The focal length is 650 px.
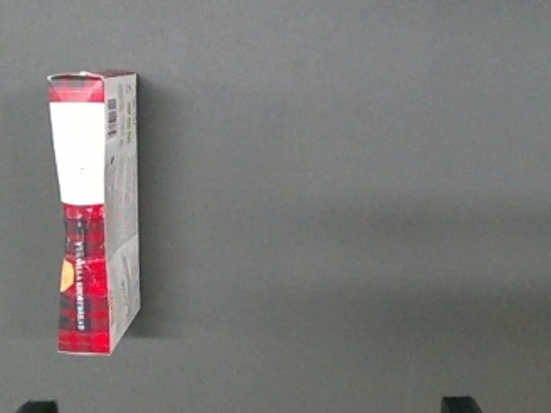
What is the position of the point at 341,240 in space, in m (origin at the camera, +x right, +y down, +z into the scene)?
(0.056, 0.029, 0.543)

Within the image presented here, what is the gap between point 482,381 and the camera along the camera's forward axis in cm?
57.9

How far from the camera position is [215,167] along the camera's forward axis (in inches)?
20.93

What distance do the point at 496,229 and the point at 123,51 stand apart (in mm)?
335

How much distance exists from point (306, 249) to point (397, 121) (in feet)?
0.422

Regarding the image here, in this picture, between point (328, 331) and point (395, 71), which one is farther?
point (328, 331)

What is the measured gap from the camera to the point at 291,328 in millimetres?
561

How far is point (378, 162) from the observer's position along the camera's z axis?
52.7cm

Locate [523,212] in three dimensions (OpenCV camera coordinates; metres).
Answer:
(0.206, 0.005, 0.534)

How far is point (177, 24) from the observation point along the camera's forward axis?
507 mm

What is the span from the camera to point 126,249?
0.509 meters

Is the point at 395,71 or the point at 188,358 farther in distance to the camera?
the point at 188,358

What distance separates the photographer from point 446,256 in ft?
1.783

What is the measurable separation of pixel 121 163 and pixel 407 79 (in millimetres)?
230

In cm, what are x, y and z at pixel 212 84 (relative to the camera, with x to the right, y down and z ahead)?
(-5.0, -9.7, 51.7)

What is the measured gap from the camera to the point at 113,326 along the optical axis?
1.566ft

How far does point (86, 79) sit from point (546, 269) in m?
0.397

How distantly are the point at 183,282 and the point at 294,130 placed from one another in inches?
6.29

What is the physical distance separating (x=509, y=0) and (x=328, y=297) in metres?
0.280

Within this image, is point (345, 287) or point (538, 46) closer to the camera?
point (538, 46)

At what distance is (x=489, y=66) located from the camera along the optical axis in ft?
1.665
